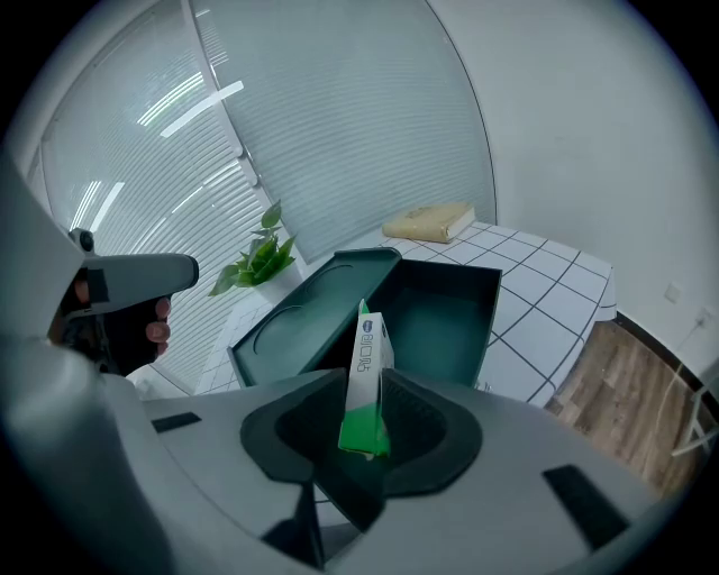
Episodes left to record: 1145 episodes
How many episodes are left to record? 1145 episodes
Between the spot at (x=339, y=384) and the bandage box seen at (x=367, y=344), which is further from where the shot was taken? The bandage box seen at (x=367, y=344).
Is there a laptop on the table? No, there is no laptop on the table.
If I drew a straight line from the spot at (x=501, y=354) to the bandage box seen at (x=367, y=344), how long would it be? Around 14.3 centimetres.
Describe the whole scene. A gripper holds a small white and green carton over an open dark green box on a table with a white grid-patterned cover. A potted plant and a tan book sit nearby, and a hand holding another gripper device is visible on the left. Behind the table are glass panels with blinds and a plain pale wall.
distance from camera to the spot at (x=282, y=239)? Around 54.0 centimetres.
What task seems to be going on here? Moving a small carton into or out of a box
